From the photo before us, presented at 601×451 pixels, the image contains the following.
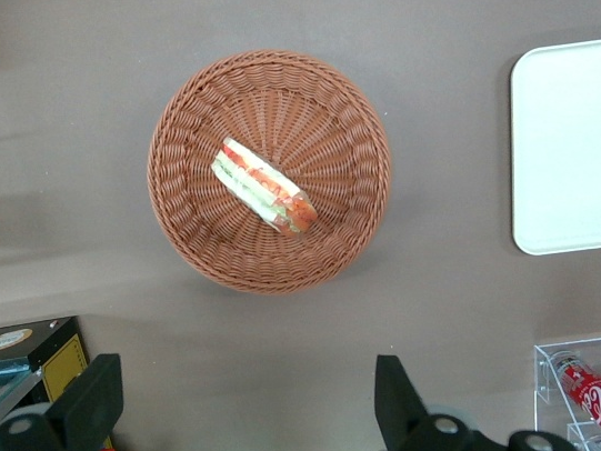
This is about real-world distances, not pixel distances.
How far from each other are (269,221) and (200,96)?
0.592 ft

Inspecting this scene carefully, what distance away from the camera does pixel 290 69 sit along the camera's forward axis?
504mm

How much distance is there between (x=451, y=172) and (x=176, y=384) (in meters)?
0.50

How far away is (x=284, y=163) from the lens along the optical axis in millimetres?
558

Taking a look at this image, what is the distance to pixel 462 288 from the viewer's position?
2.010 ft

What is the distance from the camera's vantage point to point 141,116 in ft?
1.82

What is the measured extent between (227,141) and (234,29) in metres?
0.14

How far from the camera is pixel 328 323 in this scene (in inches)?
24.48

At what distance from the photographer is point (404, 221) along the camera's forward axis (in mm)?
590

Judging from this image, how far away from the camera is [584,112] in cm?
56.0

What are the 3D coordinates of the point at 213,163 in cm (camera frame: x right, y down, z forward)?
(-10.8, -7.6, 53.1)

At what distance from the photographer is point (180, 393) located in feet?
2.11

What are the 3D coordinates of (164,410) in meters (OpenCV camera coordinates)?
(-0.208, 0.283, 0.650)

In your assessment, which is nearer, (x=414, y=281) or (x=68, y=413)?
(x=68, y=413)

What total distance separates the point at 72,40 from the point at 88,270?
0.31m

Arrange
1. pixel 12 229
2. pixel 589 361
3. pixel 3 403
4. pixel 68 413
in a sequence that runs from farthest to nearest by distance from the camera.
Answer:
pixel 589 361 > pixel 12 229 > pixel 3 403 > pixel 68 413

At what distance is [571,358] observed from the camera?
0.63 metres

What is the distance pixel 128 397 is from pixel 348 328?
0.35 meters

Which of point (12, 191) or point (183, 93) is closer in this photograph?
point (183, 93)

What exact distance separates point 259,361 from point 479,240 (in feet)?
1.17

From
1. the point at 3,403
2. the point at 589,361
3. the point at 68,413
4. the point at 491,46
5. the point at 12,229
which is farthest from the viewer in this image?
the point at 589,361

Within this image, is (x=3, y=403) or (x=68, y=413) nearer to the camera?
(x=68, y=413)

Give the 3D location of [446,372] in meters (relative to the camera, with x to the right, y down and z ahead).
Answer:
(0.214, 0.217, 0.641)
